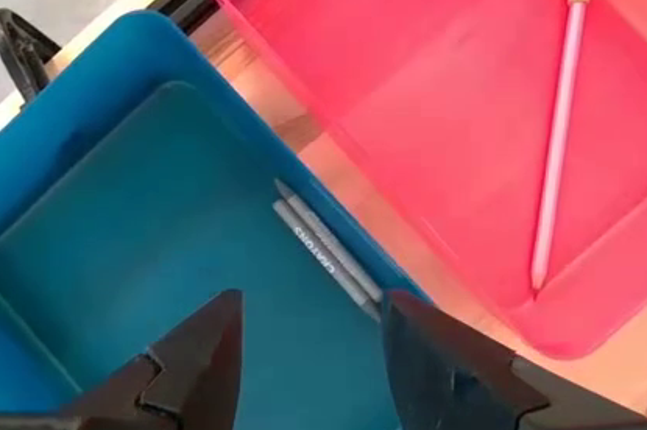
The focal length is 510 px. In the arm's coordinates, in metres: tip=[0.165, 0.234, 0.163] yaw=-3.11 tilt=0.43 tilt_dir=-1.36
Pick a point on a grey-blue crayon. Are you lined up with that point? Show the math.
Grey-blue crayon: at (304, 232)
Where the gripper would land: (318, 283)
Offset right in the picture ~ -0.008 m
Offset up in the picture ~ 0.028 m
Picture right, in the arm's axes = (cos(yaw), sin(yaw)) = (cos(-3.11), sin(-3.11)) = (-1.000, -0.032)
Picture up, in the arm's axes = (-sin(yaw), cos(yaw)) = (0.032, -1.000)
Move = offset right * picture right + offset up * picture up = -0.008 * (-1.000, -0.032) + 0.028 * (0.032, -1.000) = (0.009, -0.028) m
New position = tip + move = (0.165, 0.234) + (0.009, -0.028) = (0.174, 0.206) m
Length of the move = sqrt(0.009**2 + (-0.028)**2) = 0.029 m
Lined up (within 0.02 m)? 0.029 >= 0.02, so no
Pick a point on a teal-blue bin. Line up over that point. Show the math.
Teal-blue bin: at (103, 220)
Where the gripper would land: (318, 283)
Offset right in the picture ~ -0.125 m
Offset up in the picture ~ 0.036 m
Picture right, in the arm's axes = (cos(yaw), sin(yaw)) = (cos(-3.11), sin(-3.11)) = (-1.000, -0.032)
Picture up, in the arm's axes = (-sin(yaw), cos(yaw)) = (0.032, -1.000)
Move = offset right * picture right + offset up * picture up = -0.125 * (-1.000, -0.032) + 0.036 * (0.032, -1.000) = (0.126, -0.032) m
New position = tip + move = (0.165, 0.234) + (0.126, -0.032) = (0.291, 0.202) m
Length of the move = sqrt(0.126**2 + (-0.032)**2) = 0.130 m
Already lined up (within 0.02 m)? 0.130 >= 0.02, so no
